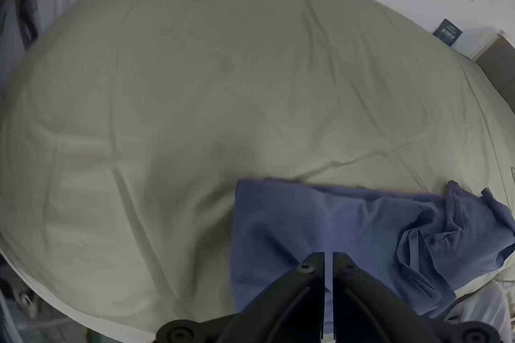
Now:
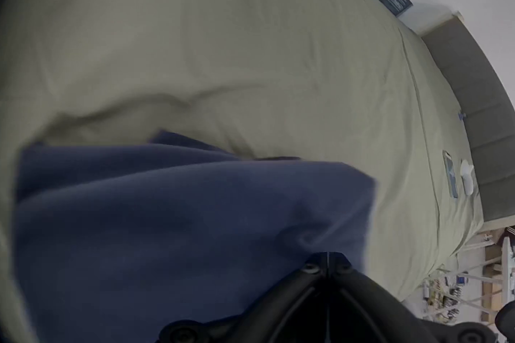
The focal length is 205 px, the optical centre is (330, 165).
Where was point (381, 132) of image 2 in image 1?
[471, 159]
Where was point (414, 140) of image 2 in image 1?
[490, 161]
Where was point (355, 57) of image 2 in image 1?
[448, 107]
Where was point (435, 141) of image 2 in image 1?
[504, 159]
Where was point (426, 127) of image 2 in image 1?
[496, 149]
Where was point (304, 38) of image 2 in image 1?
[423, 103]
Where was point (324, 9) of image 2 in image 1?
[421, 73]
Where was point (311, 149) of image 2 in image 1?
[446, 173]
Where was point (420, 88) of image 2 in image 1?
[487, 117]
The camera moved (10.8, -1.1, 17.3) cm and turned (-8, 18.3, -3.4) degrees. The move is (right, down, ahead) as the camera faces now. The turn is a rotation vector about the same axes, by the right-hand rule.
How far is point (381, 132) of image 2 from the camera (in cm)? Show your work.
Match in image 1: (471, 159)
Lens distortion: too large to triangulate
Depth by eye ≈ 30.1 cm
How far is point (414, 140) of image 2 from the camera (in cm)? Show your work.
Match in image 1: (490, 161)
Lens distortion: too large to triangulate
Depth by eye ≈ 40.2 cm
